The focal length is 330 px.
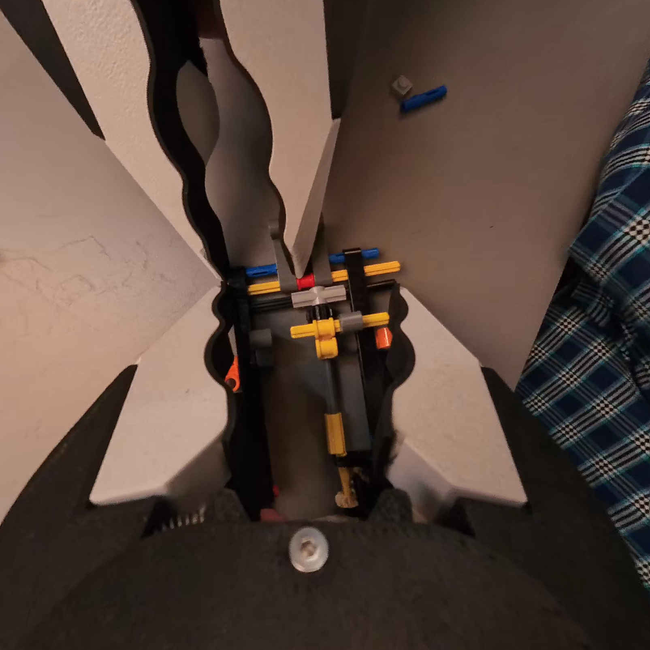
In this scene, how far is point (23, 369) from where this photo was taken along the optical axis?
13.8 cm

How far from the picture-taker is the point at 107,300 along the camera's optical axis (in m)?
0.144

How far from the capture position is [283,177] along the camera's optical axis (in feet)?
0.346

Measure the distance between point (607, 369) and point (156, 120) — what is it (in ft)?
0.756

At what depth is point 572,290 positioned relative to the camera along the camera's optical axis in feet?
0.624

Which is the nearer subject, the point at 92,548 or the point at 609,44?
the point at 92,548

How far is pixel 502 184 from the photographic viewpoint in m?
0.169

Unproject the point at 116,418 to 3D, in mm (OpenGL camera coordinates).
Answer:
(-48, -21, -72)

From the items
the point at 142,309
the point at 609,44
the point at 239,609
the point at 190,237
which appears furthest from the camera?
the point at 609,44

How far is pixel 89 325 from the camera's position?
0.467 ft

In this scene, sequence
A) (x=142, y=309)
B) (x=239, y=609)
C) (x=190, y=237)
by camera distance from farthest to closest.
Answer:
(x=142, y=309) > (x=190, y=237) > (x=239, y=609)

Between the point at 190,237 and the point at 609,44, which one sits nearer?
the point at 190,237

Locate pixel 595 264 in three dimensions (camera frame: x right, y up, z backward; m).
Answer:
(0.112, 0.026, -0.141)

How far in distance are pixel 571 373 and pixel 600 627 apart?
0.573 feet

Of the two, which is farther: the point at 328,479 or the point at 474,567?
the point at 328,479

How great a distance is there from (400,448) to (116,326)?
0.136 meters

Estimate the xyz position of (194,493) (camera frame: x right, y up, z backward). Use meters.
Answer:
(-0.027, -0.034, -0.065)

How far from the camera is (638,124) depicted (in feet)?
0.480

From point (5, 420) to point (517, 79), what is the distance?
296mm

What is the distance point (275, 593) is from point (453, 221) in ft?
0.540

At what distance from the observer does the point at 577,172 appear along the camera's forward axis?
0.570ft

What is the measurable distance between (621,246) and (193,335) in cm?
16.3

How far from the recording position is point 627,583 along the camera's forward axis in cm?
5.1
